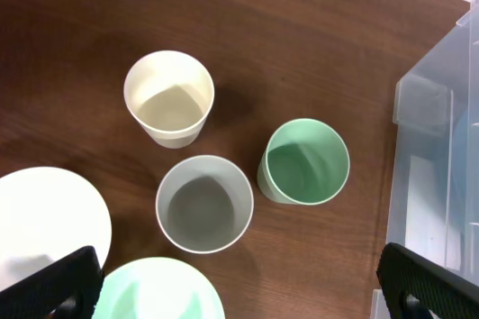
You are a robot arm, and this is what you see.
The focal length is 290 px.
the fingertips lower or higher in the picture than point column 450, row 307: higher
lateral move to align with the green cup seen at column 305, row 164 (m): right: 0.070
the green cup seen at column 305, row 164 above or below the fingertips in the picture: above
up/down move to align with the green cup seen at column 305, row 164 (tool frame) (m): down: 0.078
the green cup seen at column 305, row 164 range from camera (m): 0.327
